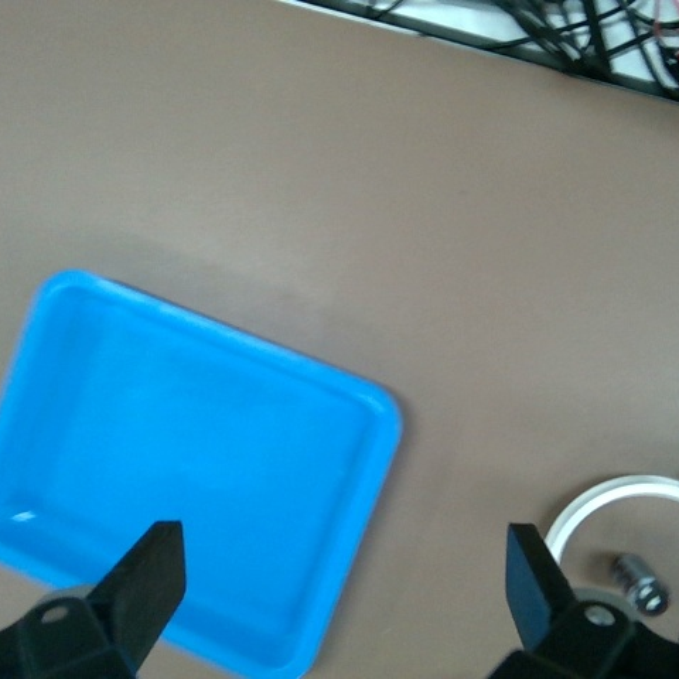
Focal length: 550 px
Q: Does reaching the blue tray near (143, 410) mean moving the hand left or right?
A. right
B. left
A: B
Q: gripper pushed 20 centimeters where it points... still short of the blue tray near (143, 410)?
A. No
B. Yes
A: B
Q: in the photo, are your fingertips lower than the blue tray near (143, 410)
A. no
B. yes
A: B
